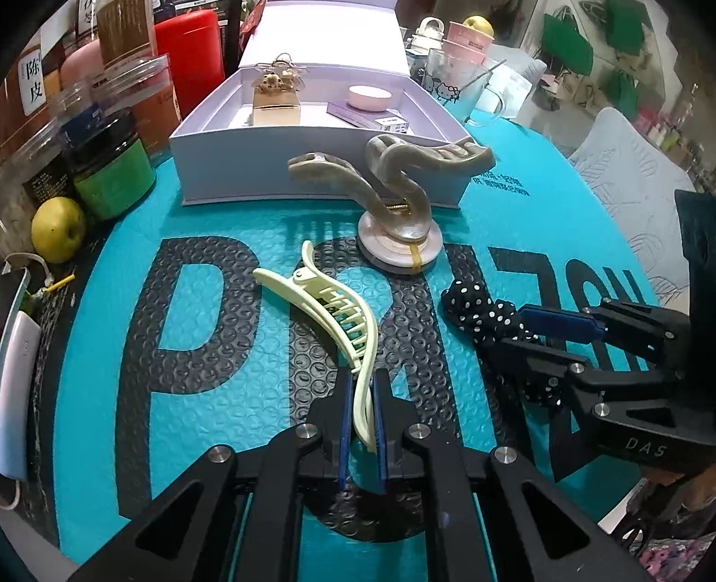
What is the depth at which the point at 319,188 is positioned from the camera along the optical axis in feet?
0.621

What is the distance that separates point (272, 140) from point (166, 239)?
0.097m

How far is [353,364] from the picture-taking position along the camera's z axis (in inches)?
4.90

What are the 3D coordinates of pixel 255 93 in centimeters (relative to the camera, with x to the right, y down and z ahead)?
(-10.6, -20.7, 22.5)

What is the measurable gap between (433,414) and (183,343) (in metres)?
0.132

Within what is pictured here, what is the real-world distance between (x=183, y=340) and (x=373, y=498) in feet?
0.389

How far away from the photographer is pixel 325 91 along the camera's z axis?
29.9cm

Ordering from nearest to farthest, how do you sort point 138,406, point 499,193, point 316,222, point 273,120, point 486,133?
point 138,406 < point 316,222 < point 273,120 < point 499,193 < point 486,133

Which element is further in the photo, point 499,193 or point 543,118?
point 543,118

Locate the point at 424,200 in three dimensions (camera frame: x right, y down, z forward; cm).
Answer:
(4.2, -5.7, 16.6)

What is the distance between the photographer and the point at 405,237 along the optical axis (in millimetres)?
166

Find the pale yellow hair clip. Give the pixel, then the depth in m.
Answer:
(336, 314), 0.140 m

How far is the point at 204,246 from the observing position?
16.0cm

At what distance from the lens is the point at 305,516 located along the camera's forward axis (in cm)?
8.8

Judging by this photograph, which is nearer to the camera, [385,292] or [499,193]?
[385,292]

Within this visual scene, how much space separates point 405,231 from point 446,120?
147 millimetres

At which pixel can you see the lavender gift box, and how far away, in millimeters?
(315,192), 192 millimeters

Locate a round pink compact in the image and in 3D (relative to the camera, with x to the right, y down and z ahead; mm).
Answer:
(400, 248), at (25, -26, 166)

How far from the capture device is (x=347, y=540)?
83 mm

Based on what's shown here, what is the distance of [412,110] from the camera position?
0.942 feet
